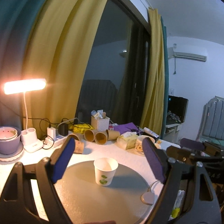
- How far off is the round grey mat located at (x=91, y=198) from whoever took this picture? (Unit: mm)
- 221 mm
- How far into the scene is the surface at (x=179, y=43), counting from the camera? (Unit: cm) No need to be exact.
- 162 cm
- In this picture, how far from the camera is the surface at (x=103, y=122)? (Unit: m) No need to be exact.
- 0.68 m
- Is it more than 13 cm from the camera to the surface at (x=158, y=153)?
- no
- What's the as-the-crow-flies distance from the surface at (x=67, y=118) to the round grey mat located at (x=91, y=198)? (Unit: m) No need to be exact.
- 0.43 m
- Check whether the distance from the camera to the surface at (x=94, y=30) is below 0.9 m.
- yes
